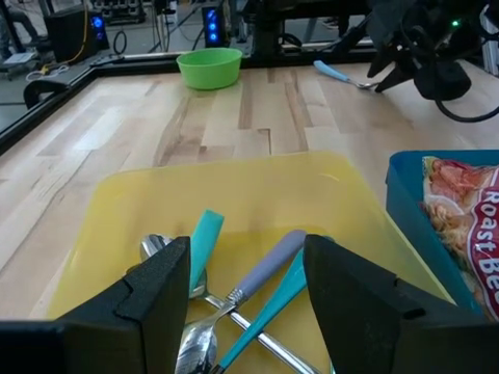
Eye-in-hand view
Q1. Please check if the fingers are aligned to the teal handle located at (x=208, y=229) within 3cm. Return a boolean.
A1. false

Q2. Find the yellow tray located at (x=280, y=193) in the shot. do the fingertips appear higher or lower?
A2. lower

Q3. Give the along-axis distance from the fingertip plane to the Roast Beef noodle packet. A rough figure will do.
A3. 7cm

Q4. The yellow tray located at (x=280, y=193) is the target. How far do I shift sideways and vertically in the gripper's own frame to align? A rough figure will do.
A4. right: 4cm, then down: 4cm

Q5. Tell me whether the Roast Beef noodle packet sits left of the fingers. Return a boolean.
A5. false

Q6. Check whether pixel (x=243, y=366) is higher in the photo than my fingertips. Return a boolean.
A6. false

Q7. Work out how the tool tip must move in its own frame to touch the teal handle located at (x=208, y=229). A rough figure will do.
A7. left: 2cm, then down: 5cm, then forward: 12cm

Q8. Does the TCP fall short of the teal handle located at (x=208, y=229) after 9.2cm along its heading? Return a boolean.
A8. true

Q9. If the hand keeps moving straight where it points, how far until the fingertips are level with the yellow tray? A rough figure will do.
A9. 15cm

